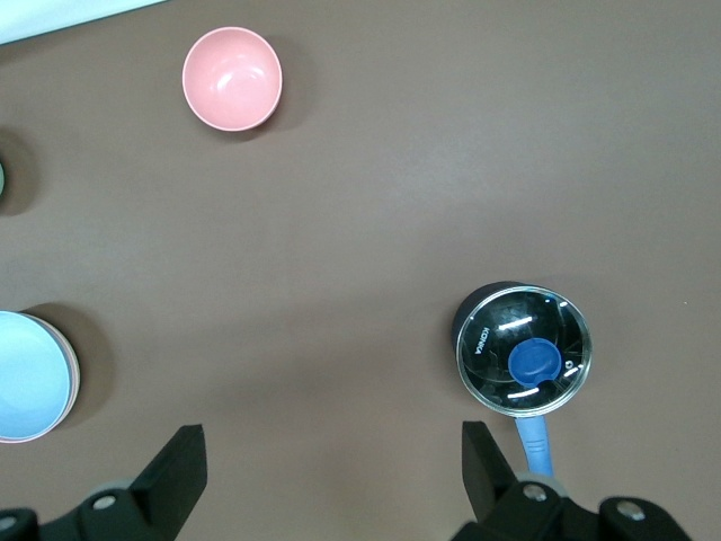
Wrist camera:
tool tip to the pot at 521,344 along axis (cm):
36.6
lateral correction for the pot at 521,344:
right
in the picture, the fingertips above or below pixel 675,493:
above
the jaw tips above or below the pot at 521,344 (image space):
below
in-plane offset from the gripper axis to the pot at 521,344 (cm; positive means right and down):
(20.9, 7.2)
